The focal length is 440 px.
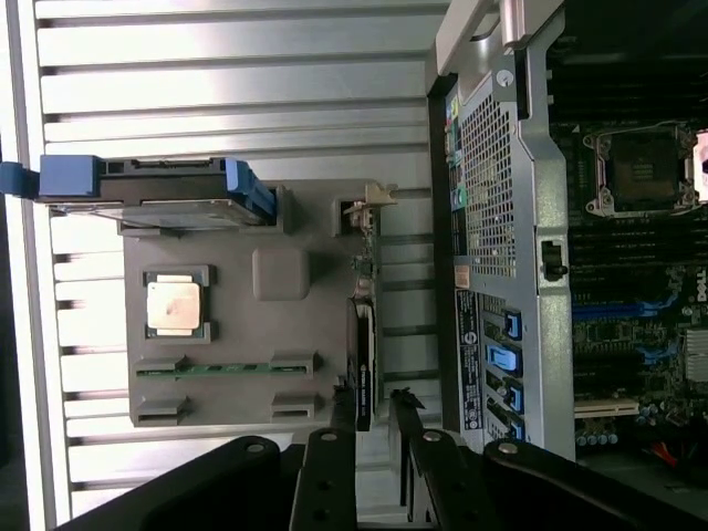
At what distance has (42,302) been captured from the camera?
370mm

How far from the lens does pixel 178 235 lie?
364mm

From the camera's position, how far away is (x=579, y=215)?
1.195 ft

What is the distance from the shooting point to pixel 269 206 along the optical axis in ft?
1.026

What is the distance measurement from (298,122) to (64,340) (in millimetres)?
276

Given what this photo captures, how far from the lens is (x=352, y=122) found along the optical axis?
375 mm

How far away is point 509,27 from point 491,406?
26.7 centimetres

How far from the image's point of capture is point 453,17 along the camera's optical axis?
0.276 m

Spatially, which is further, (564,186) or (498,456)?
(564,186)

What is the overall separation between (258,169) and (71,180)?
176mm

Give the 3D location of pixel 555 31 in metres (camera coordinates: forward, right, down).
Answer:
(0.226, 0.107, -0.126)

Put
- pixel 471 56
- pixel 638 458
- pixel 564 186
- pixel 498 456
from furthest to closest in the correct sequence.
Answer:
pixel 638 458
pixel 471 56
pixel 564 186
pixel 498 456

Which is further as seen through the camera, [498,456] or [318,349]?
[318,349]

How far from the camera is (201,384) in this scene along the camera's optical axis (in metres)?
0.372

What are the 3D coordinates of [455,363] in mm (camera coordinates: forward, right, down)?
(368, 86, 79)

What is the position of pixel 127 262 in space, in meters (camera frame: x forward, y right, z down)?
(0.366, -0.191, -0.007)

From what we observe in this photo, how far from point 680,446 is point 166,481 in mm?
408

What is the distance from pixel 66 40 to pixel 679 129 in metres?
0.525

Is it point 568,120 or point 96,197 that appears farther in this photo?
point 568,120

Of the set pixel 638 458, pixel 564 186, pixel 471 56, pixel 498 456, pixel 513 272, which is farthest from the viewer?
pixel 638 458

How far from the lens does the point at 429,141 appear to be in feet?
1.190

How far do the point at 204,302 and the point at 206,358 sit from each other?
0.164 feet

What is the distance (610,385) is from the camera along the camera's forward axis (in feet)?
1.207
